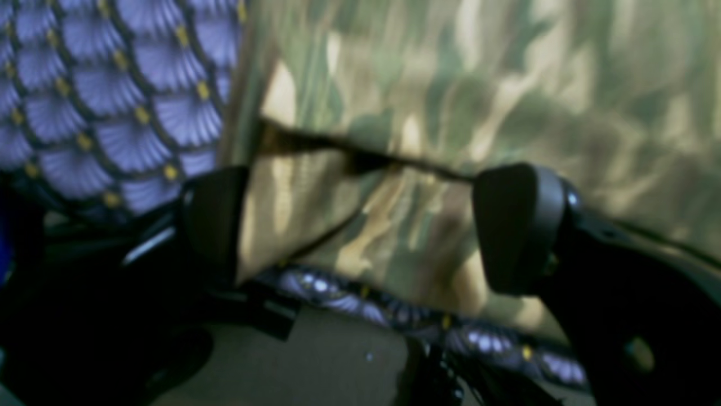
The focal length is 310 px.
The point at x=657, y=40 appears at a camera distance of 146 millimeters.
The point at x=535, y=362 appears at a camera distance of 135 millimeters.
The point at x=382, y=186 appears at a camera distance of 138 millimeters.
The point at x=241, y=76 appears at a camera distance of 137 millimeters.
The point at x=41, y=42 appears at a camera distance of 136 millimeters.
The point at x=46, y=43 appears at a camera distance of 136 millimeters.
